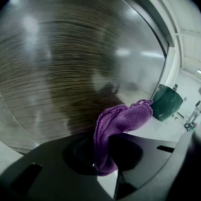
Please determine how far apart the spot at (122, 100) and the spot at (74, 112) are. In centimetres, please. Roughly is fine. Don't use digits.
Nine centimetres.

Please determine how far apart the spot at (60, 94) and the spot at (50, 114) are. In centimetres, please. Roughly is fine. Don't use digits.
Three centimetres.

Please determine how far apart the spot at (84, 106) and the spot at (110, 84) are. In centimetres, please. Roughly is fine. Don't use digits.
Five centimetres.

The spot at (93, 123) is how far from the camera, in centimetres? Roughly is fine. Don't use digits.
Eleven centimetres.

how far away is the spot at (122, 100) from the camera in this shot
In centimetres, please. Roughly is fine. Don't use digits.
Twelve centimetres.

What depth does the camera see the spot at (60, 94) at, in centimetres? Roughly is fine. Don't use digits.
Six centimetres.

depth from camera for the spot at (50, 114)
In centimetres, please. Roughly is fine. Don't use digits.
Six centimetres.

